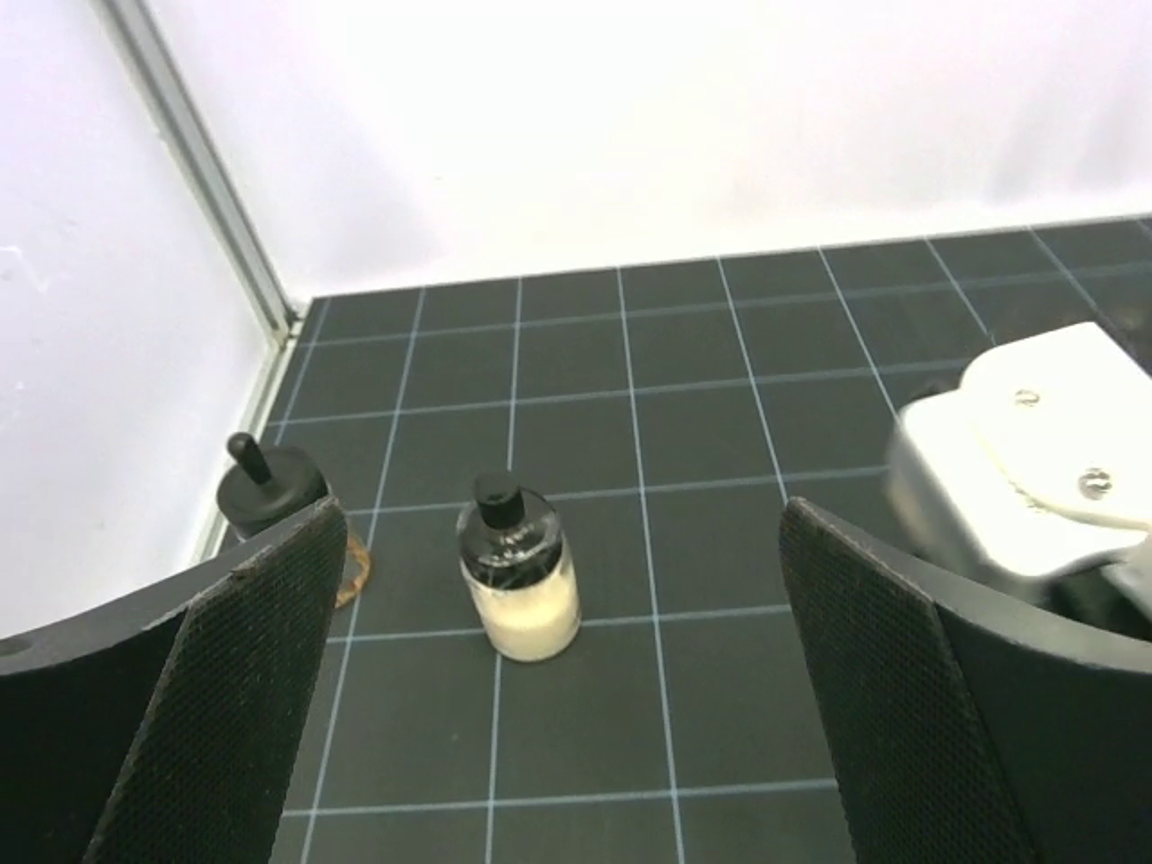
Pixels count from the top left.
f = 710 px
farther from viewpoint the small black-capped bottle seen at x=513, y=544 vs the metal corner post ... metal corner post
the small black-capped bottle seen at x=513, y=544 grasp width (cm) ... 5.9
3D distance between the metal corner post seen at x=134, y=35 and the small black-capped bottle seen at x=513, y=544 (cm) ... 52.9
